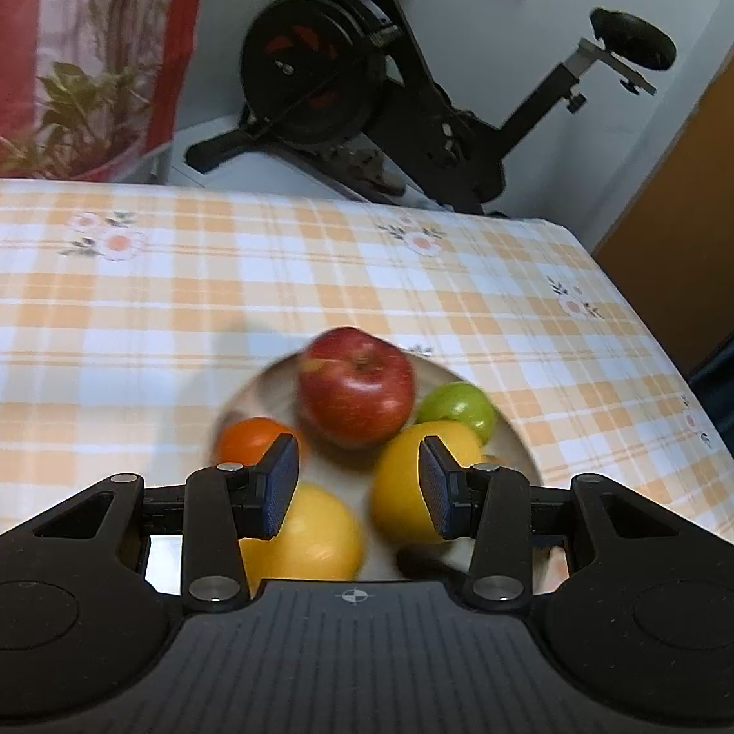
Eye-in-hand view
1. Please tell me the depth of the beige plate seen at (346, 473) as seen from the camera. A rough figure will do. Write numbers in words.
Two hundred fifty-seven millimetres
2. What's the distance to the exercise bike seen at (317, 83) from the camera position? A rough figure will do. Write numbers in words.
One thousand one hundred sixty-four millimetres
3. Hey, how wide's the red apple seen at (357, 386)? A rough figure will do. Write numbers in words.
Fifty-nine millimetres
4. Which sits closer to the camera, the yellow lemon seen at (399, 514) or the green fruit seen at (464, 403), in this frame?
The yellow lemon
